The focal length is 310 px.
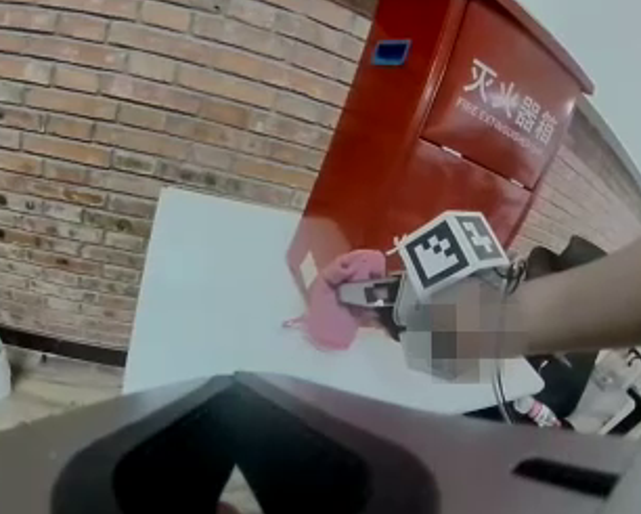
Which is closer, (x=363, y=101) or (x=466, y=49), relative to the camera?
(x=466, y=49)

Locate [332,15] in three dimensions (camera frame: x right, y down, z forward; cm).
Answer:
(5.6, -55.6, 63.5)

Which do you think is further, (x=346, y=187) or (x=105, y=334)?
(x=105, y=334)

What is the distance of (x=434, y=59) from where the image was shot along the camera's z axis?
0.340 meters

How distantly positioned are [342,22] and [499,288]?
683 millimetres

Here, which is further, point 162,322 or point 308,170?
point 308,170

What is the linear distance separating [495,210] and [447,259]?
26.6cm

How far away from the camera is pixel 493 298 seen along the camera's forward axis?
305 mm

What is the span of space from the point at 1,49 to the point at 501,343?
100.8 centimetres

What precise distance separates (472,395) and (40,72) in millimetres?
1081

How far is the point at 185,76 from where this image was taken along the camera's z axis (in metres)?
0.591

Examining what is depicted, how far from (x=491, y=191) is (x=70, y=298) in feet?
3.612

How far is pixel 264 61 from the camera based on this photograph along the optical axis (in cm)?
64.1

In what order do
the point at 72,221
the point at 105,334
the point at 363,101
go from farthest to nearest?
the point at 105,334, the point at 72,221, the point at 363,101

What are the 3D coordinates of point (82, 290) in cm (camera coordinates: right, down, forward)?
(-70.8, 12.2, 78.9)

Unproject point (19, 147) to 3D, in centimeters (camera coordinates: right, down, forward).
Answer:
(-70.6, -25.4, 50.9)

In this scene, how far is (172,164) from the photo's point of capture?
69.0cm

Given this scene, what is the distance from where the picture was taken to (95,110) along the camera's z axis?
0.547 metres

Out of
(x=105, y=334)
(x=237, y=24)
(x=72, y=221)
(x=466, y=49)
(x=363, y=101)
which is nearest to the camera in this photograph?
(x=466, y=49)

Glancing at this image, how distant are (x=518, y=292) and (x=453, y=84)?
248 mm

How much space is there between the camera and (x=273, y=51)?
0.634 meters

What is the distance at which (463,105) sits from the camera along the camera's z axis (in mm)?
383

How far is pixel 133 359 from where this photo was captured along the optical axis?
1.047 ft
